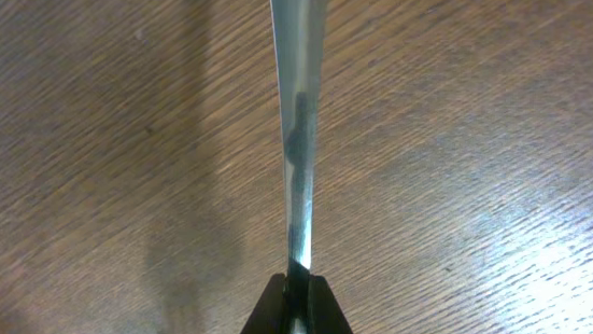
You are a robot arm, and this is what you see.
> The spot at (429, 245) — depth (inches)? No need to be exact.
6 in
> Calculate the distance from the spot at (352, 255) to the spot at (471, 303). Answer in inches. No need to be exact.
2 in
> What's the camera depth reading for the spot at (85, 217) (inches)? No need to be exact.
6 in
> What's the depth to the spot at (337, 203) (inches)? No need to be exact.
6 in
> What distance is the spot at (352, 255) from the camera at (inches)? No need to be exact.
6 in
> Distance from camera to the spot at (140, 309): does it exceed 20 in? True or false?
false
